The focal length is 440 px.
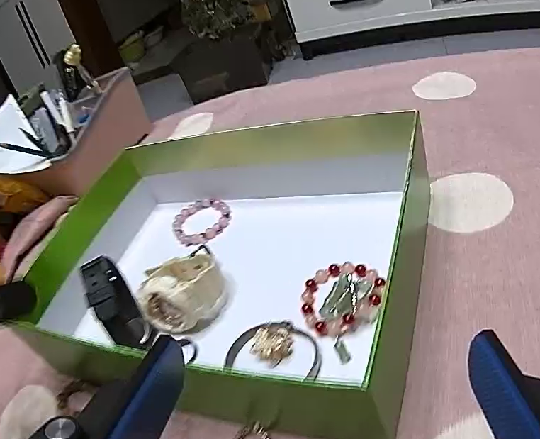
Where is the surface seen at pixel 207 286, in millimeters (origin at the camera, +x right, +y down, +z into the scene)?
(-43, 45, 294)

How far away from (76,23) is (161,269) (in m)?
2.639

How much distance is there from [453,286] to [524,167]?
5.38 inches

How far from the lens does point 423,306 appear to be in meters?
0.252

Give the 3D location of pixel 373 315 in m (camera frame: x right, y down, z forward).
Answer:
(0.062, 0.058, 0.254)

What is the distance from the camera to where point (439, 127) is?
1.277ft

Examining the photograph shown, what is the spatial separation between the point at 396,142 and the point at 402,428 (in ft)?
0.644

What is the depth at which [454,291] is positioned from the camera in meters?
0.251

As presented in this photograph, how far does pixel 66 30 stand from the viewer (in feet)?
7.750

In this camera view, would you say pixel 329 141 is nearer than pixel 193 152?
Yes

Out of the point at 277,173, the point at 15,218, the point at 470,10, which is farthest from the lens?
the point at 470,10

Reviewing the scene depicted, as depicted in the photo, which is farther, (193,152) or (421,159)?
(193,152)

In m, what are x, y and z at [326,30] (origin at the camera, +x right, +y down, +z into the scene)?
(0.226, -0.818, 1.759)

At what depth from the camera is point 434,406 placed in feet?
0.662

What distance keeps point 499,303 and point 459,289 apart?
1.10 inches

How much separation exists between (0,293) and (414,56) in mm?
1735

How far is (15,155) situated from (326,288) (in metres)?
0.429

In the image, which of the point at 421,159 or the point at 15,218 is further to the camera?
the point at 15,218

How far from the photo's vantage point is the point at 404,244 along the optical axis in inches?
8.28

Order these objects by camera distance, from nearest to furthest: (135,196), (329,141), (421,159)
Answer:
1. (421,159)
2. (329,141)
3. (135,196)

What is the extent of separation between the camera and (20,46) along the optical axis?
2.498 meters

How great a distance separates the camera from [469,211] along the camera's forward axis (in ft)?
0.971

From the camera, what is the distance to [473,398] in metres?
0.196
